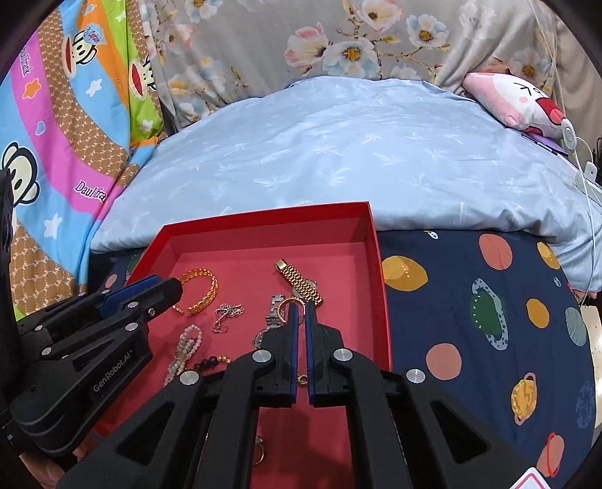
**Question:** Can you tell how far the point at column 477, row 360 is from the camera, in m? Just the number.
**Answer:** 0.127

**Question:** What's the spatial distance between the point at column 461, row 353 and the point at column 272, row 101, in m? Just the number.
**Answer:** 0.909

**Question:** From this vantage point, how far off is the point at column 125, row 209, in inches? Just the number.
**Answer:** 13.8

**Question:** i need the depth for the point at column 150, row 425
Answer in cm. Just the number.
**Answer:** 4.2

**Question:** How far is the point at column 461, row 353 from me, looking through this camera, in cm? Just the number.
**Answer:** 13.5

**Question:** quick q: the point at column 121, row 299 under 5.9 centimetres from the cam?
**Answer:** No

